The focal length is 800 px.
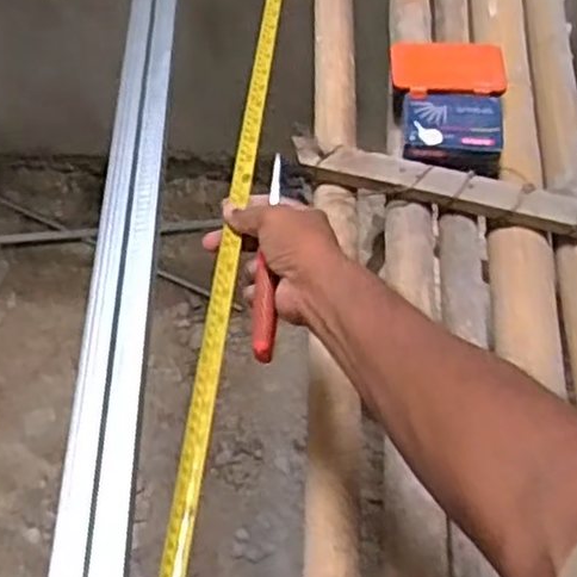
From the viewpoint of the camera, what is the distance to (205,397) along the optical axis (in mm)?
591

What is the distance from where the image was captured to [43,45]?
8.249ft

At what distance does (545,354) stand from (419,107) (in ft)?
1.064

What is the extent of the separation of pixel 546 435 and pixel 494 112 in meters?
0.596

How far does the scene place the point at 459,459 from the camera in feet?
1.440

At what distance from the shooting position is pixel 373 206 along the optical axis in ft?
3.143

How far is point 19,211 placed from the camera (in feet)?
8.869

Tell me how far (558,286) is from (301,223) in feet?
1.280

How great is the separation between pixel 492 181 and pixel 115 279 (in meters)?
0.438

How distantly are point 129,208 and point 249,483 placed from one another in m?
1.447

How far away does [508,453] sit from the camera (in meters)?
0.415

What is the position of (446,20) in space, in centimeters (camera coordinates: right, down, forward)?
(22.6, -38.1, 109.9)

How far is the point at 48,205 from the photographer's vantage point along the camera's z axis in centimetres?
271.4

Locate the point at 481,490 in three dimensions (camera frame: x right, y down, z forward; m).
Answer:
(0.102, 0.105, 0.424)

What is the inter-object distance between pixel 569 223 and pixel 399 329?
434 millimetres

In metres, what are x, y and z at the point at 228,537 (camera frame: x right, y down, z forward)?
(-0.153, 0.651, 2.186)

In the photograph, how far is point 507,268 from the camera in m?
0.886

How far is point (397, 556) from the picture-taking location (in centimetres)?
75.5
